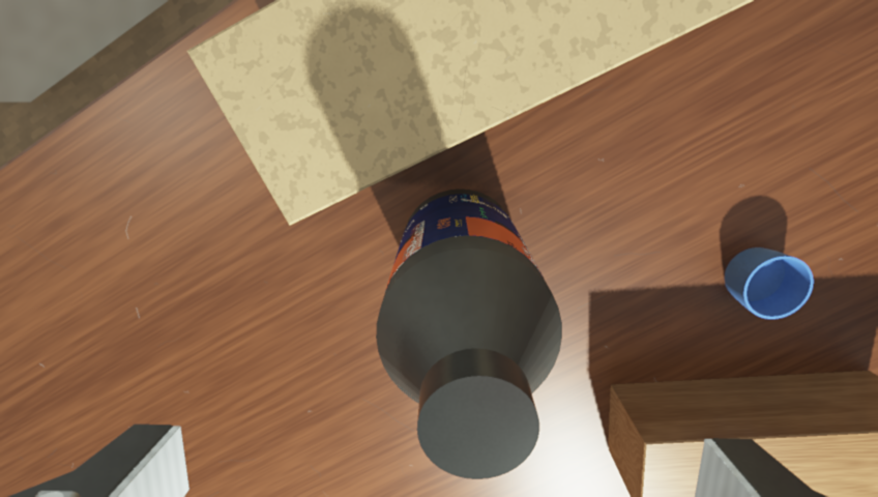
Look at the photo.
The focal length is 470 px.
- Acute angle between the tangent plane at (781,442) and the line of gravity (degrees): 88
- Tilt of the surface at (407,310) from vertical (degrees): 31
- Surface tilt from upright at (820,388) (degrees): 0
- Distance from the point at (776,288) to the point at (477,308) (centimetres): 22
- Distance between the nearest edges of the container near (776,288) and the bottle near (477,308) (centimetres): 12
